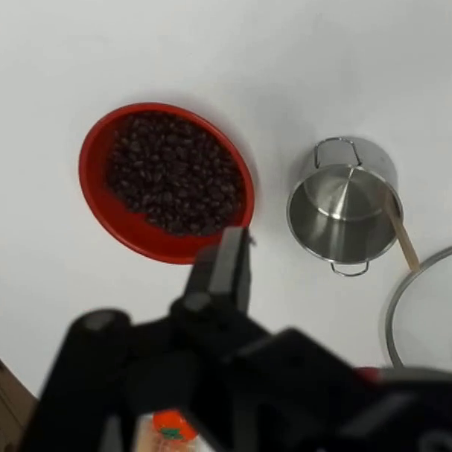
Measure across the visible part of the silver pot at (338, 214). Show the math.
Physical size ~ 10.7 cm
Edges: (309, 251), (385, 153)
Size in pixels = sqrt((385 - 309)**2 + (251 - 153)**2) = 124 px
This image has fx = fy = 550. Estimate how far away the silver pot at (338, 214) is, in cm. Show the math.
Depth = focal length * physical size / size in pixels = 550 * 10.7 / 124 = 47.5 cm
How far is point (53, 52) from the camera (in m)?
0.503
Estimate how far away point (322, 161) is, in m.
0.452
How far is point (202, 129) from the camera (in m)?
0.493
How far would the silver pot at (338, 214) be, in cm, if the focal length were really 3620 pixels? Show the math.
Depth = focal length * physical size / size in pixels = 3620 * 10.7 / 124 = 312.4 cm
